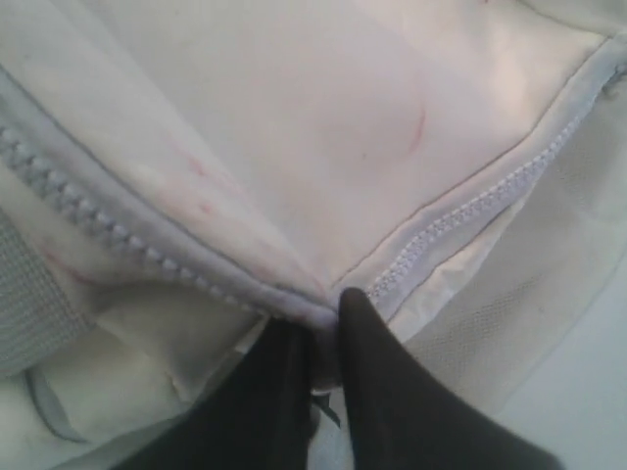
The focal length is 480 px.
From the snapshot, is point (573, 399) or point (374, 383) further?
point (573, 399)

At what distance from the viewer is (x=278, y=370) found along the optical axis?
0.083 meters

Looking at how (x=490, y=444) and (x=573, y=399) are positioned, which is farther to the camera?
(x=573, y=399)

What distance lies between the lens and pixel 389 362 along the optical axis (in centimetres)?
8.4

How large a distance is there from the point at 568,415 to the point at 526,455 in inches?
8.44

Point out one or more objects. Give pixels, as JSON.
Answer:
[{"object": "zipper tape", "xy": [461, 220]}]

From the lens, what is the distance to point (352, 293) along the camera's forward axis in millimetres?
119

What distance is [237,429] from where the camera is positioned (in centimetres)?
6.6

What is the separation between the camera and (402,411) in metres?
0.069

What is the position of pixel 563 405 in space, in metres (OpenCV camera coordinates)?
(0.121, 0.093, 0.235)

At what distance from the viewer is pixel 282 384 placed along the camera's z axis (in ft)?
0.261

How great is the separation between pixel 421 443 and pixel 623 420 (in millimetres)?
237

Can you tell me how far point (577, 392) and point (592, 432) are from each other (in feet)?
0.064

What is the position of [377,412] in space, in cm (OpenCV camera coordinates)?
(0.9, 2.9, 7.0)

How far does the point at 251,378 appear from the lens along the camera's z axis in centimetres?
8.1

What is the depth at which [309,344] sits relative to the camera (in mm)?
107
